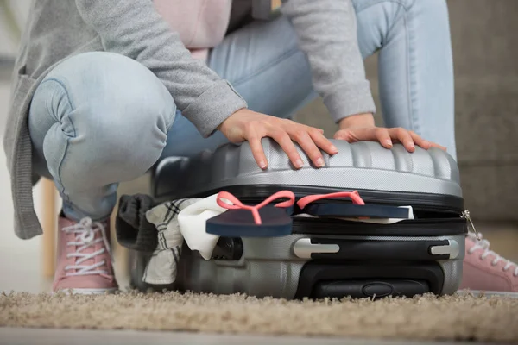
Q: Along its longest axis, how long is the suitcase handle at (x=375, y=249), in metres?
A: 0.27
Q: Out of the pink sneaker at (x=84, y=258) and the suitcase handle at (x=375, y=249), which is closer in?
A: suitcase handle
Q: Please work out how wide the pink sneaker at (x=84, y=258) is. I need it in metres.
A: 0.11
